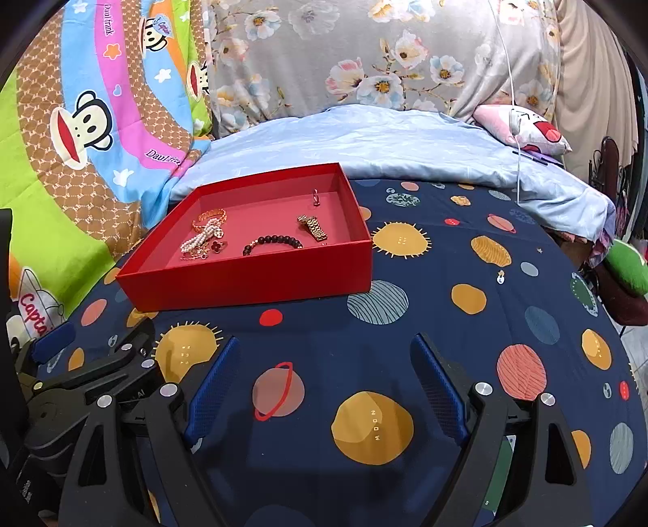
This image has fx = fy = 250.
[request] Can you tell how far the planet-print sheet @ (506, 324) is from the camera?
[reply] 16.3 cm.
[request] Distance, the planet-print sheet @ (506, 324) to pixel (217, 130)?
[reply] 123.7 cm.
[request] Can you tell me whether the blue blanket @ (365, 138) or pixel (367, 382) is closer to the camera?
[reply] Pixel (367, 382).
[request] Give me the depth of pixel (464, 95).
[reply] 81.2 cm.
[request] How far off is pixel (341, 409) from whoever took this picture?
[reply] 13.5 cm.
